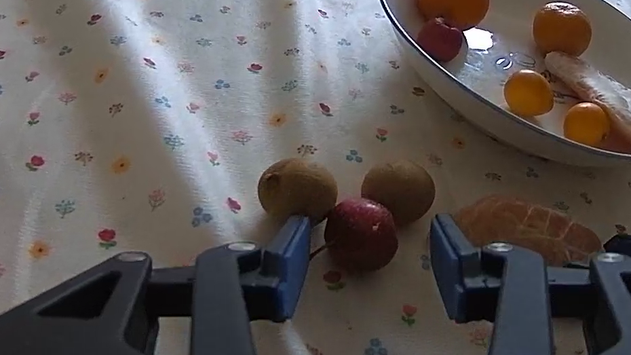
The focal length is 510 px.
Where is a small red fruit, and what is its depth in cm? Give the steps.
Location: (361, 234)
Edge pixels: (354, 198), (367, 273)
Size in pixels = √((367 - 354)² + (273 - 198)²) = 76 px
Real size ≈ 2.6 cm
Distance from the camera = focal length × real size / size in pixels = 510 × 2.6 / 76 = 17.4 cm
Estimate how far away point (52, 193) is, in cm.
15.9
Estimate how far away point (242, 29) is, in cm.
27.1
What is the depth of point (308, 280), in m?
0.17
